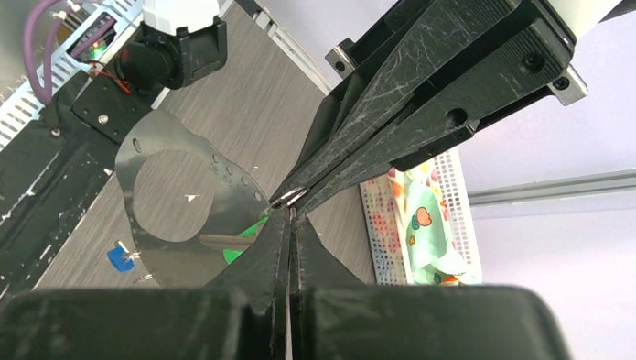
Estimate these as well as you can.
Ranking pixel [233, 341] and pixel [428, 24] by depth, the farther comes out as pixel [428, 24].
The depth at pixel [570, 247] is 31.6 inches.
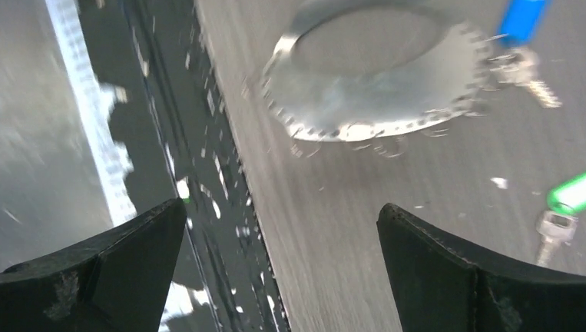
The depth at pixel [434, 2] is 10.0 inches.
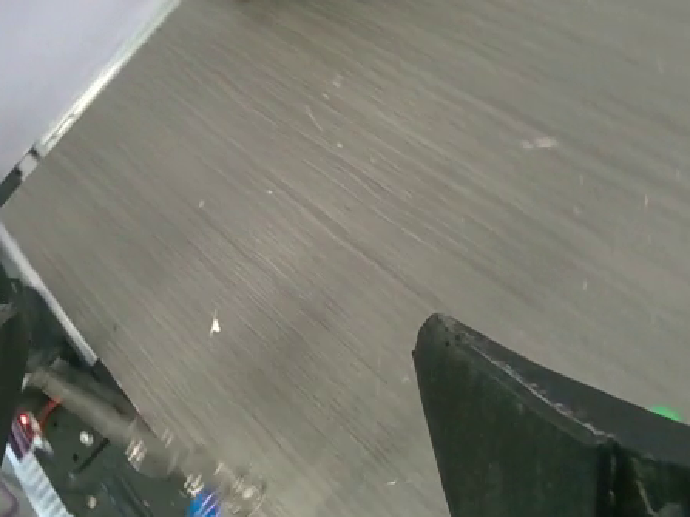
The depth at pixel [334, 448] is 19.4 inches.
